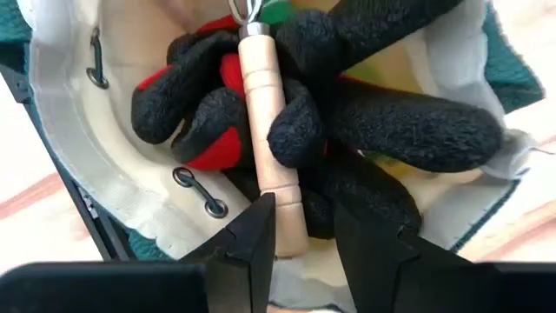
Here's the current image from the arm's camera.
Compared with the jaws, the wooden handle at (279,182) is off to the left.
